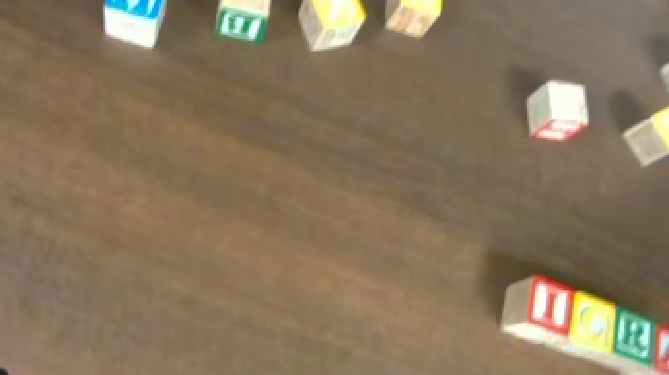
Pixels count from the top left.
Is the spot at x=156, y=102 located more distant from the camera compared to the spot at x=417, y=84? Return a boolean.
false

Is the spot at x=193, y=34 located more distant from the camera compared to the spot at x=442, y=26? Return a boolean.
false

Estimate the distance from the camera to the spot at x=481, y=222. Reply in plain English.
The distance from the camera to the spot at x=481, y=222 is 42.0 centimetres.

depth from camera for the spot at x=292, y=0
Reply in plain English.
From the viewpoint of this photo, the spot at x=292, y=0 is 43.5 centimetres away.

